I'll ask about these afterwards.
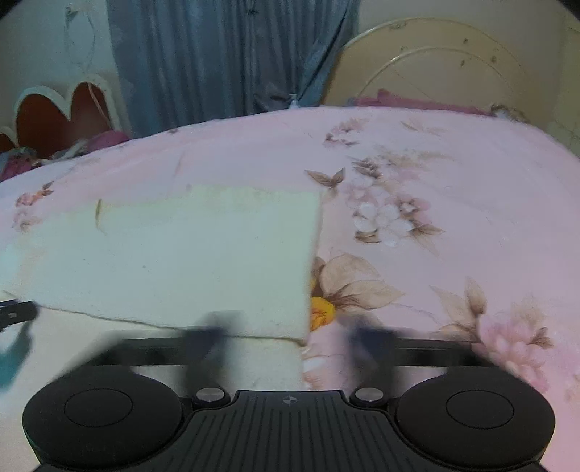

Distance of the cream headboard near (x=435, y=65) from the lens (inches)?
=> 45.1
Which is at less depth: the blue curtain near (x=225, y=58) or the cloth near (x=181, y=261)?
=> cloth
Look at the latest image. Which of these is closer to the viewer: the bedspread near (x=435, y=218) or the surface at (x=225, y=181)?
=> bedspread near (x=435, y=218)
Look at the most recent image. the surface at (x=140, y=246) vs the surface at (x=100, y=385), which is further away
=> surface at (x=140, y=246)
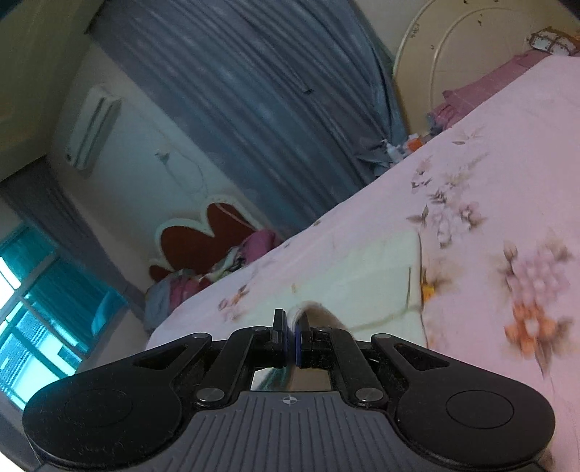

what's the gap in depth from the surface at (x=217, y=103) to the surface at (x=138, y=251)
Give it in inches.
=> 36.4
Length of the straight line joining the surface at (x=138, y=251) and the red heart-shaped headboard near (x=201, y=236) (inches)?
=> 33.5
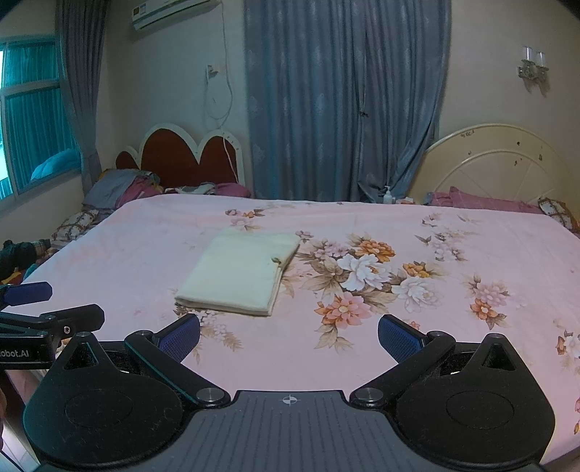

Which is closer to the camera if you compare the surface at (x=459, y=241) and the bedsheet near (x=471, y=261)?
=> bedsheet near (x=471, y=261)
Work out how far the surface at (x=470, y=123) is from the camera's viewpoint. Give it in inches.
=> 57.1
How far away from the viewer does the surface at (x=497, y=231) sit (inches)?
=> 25.8
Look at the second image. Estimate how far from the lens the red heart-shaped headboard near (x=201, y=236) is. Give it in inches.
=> 83.5
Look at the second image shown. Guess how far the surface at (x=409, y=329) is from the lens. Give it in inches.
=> 12.4
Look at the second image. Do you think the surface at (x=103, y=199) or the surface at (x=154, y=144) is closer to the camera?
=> surface at (x=154, y=144)
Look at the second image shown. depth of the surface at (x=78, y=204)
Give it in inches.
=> 85.9
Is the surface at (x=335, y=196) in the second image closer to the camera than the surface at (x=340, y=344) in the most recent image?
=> No
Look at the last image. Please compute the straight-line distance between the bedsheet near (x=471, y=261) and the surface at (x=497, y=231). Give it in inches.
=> 10.0
